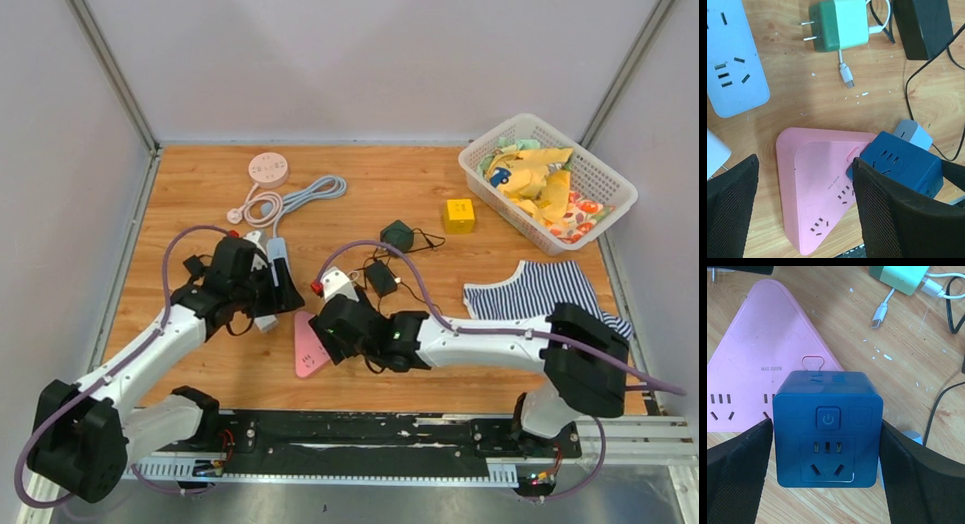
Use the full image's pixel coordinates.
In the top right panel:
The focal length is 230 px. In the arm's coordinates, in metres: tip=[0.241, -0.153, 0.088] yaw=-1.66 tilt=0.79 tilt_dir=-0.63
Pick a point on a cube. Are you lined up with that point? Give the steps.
Cube: pixel (902, 164)
Spot straight below the gripper: (776, 141)
Gap right in the picture ≈ 0.095 m
Gap up in the picture ≈ -0.019 m
Picture right, in the arm's axes = (cos(yaw), sin(yaw)) = (cos(-1.66), sin(-1.66)) = (-0.089, -0.996)
Picture up, in the arm's axes = (-sin(yaw), cos(yaw)) = (0.996, -0.089)
Move = gap right × picture right + gap up × picture up = 0.095 × (-0.089, -0.996) + (-0.019) × (0.996, -0.089) = (-0.027, -0.093) m
Goal = tip + move = (0.241, -0.153) + (-0.027, -0.093) = (0.214, -0.246) m
Distance to move = √((-0.027)² + (-0.093)²) = 0.097 m
Lined up (within 0.02 m)? 0.097 ≥ 0.02, so no
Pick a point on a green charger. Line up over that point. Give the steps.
Green charger: pixel (839, 24)
Spot straight below the gripper: (776, 141)
Gap right in the picture ≈ 0.055 m
Gap up in the picture ≈ 0.096 m
Picture right, in the arm's axes = (cos(yaw), sin(yaw)) = (cos(-1.66), sin(-1.66)) = (-0.089, -0.996)
Picture up, in the arm's axes = (-sin(yaw), cos(yaw)) = (0.996, -0.089)
Move = gap right × picture right + gap up × picture up = 0.055 × (-0.089, -0.996) + 0.096 × (0.996, -0.089) = (0.091, -0.063) m
Goal = tip + move = (0.241, -0.153) + (0.091, -0.063) = (0.332, -0.216) m
Distance to move = √(0.091² + (-0.063)²) = 0.111 m
Already lined up (within 0.02 m)? 0.111 ≥ 0.02, so no
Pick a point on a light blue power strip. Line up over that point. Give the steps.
Light blue power strip: pixel (724, 54)
Spot straight below the gripper: (776, 141)
Gap right in the picture ≈ -0.039 m
Gap up in the picture ≈ 0.068 m
Picture right, in the arm's axes = (cos(yaw), sin(yaw)) = (cos(-1.66), sin(-1.66)) = (-0.089, -0.996)
Picture up, in the arm's axes = (-sin(yaw), cos(yaw)) = (0.996, -0.089)
Move = gap right × picture right + gap up × picture up = -0.039 × (-0.089, -0.996) + 0.068 × (0.996, -0.089) = (0.071, 0.033) m
Goal = tip + move = (0.241, -0.153) + (0.071, 0.033) = (0.312, -0.120) m
Distance to move = √(0.071² + 0.033²) = 0.078 m
Already lined up (within 0.02 m)? 0.078 ≥ 0.02, so no
